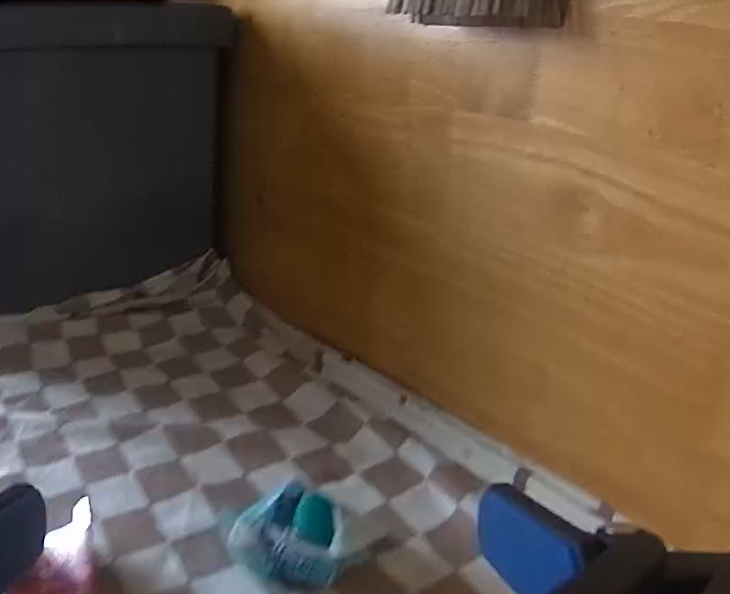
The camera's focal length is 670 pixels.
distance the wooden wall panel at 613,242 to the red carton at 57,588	0.373 m
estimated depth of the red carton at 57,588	0.307 m
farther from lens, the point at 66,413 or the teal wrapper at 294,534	the point at 66,413
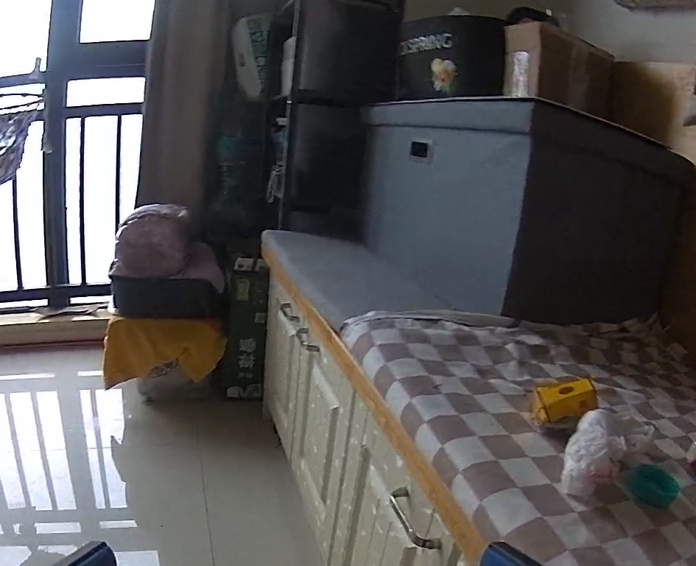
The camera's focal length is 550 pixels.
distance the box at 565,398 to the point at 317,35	1.175 m
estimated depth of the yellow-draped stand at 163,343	1.461 m
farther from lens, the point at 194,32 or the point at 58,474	the point at 194,32
